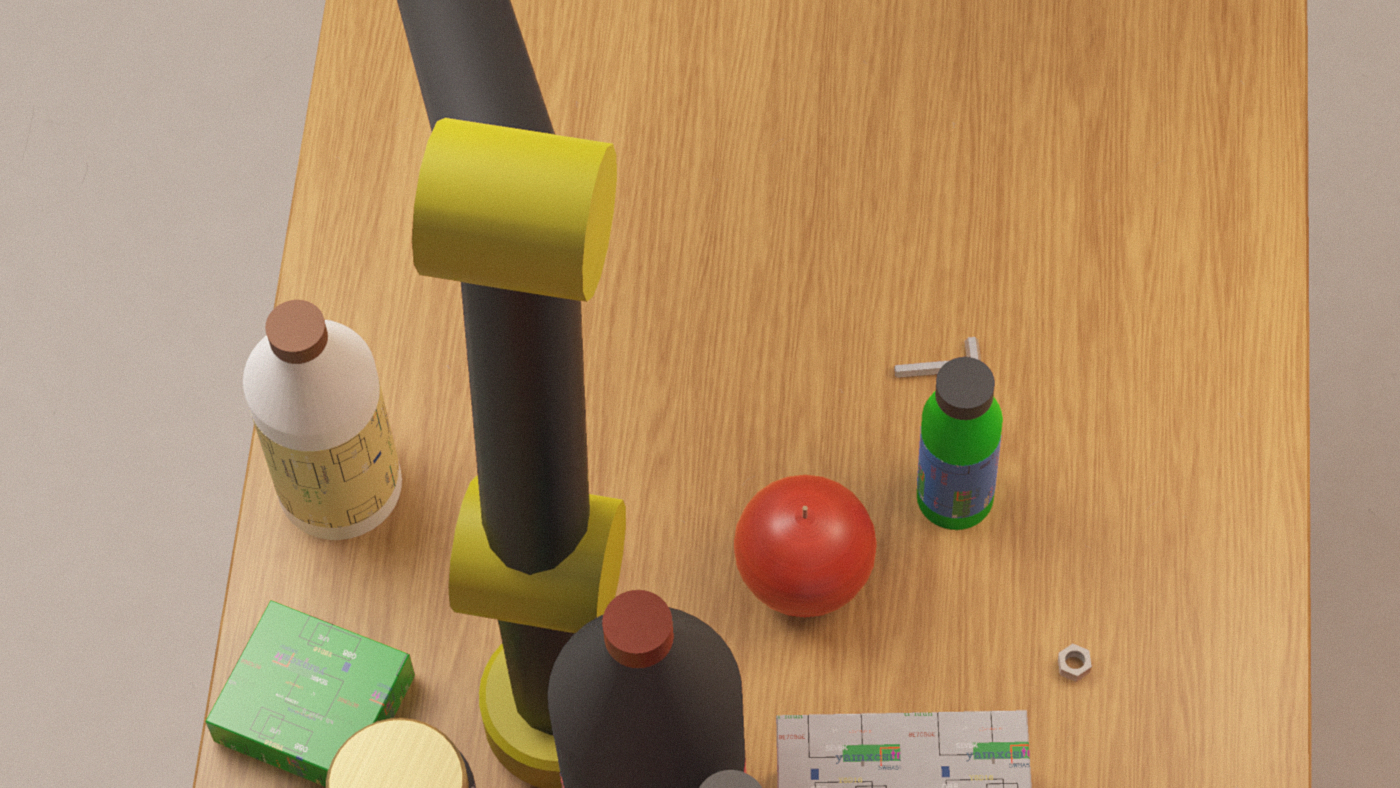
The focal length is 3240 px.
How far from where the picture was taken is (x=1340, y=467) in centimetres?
248.6

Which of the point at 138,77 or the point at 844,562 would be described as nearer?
the point at 844,562

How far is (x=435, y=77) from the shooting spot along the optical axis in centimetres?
140.4

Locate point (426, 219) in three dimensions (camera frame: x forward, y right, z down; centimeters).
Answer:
(130.7, -11.0, -7.0)

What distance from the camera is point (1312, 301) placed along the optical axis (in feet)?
8.387

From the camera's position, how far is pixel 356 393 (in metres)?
1.654

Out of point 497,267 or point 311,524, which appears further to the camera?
point 311,524

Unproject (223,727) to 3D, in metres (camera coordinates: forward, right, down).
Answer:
(1.677, -0.247, 0.173)

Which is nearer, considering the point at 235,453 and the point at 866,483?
the point at 866,483

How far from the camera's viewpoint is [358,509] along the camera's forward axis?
5.692 feet

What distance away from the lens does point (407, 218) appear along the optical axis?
1.856 meters

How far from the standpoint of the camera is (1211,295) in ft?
5.959

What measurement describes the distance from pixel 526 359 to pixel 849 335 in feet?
1.527

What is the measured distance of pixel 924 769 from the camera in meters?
1.605

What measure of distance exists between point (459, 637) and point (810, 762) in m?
0.226

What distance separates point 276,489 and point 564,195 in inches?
19.46

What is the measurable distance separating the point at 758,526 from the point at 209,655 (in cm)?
86.1

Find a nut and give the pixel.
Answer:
[1077, 653]
